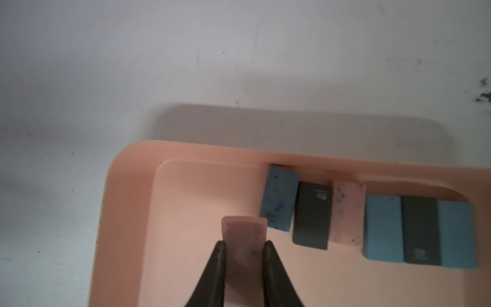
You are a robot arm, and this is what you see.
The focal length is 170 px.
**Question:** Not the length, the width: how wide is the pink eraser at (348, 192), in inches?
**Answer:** 1.0 inches

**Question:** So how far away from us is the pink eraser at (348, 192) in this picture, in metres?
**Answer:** 0.134 metres

